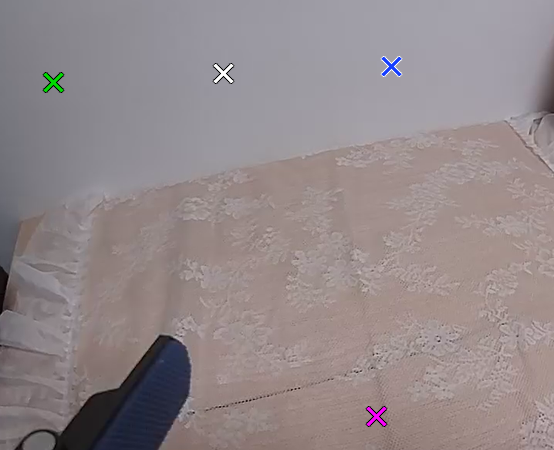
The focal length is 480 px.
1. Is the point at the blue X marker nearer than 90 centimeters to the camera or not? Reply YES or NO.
YES
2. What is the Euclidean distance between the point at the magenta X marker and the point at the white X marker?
37.4 centimeters
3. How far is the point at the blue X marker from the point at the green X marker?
38.8 centimeters
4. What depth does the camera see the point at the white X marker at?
49.8 centimeters
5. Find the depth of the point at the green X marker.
46.9 centimeters
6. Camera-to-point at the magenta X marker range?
34.3 centimeters
